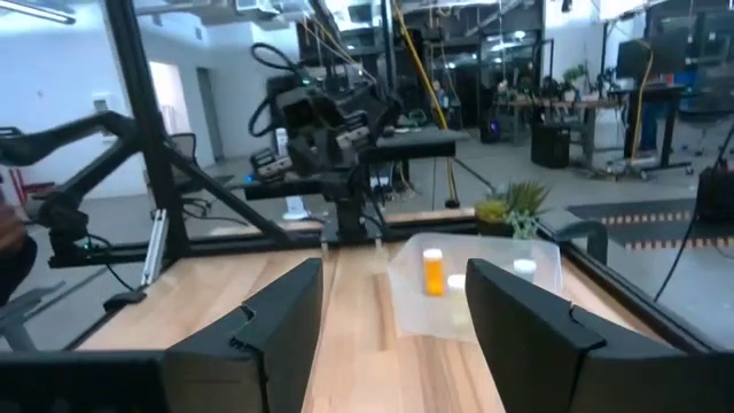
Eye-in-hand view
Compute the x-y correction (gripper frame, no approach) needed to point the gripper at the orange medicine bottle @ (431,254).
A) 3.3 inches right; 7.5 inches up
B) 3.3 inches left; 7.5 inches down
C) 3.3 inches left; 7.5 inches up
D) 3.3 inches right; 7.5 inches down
D)
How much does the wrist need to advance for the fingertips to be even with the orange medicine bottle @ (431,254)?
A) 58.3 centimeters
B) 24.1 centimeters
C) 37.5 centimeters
C)
